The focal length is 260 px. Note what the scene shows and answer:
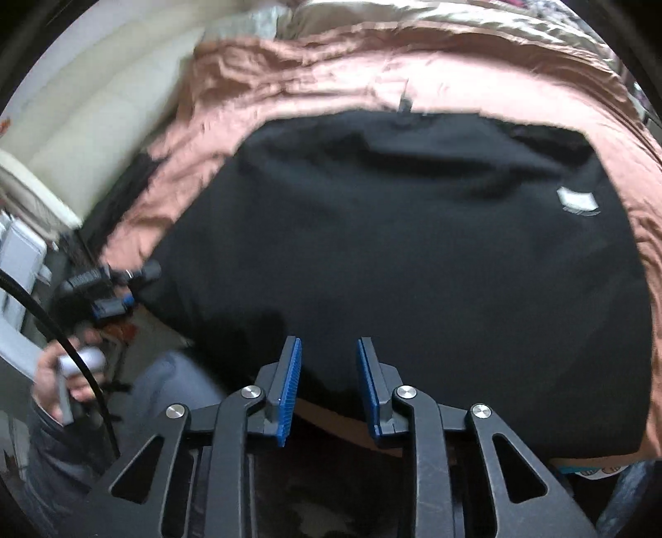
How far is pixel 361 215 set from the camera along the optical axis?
0.675 feet

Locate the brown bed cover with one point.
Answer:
(315, 83)

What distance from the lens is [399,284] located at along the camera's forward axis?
170mm

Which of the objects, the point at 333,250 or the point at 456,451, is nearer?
the point at 456,451

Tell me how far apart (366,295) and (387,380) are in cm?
9.3

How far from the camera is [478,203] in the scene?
175mm

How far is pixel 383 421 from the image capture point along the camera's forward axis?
69 millimetres

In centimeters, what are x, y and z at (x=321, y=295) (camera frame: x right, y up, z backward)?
(-0.4, -1.0, -18.5)

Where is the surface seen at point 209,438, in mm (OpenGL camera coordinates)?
(-35, -47, -61)

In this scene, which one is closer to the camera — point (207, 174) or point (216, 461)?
point (216, 461)

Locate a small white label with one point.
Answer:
(577, 200)

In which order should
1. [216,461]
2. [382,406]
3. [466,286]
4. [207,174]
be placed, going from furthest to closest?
[207,174] > [466,286] > [382,406] > [216,461]

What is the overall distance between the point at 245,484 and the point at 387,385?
2.22 inches

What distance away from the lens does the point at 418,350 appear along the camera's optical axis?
14.7 centimetres

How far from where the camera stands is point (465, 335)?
0.462 ft

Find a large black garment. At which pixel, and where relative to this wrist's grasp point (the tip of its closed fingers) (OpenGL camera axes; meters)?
[414,248], offset (0.062, 0.061, -0.048)

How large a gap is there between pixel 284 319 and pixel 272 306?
0.054ft

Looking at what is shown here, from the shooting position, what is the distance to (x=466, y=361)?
0.133m

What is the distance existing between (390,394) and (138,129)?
1468mm

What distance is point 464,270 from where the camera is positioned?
15.9cm
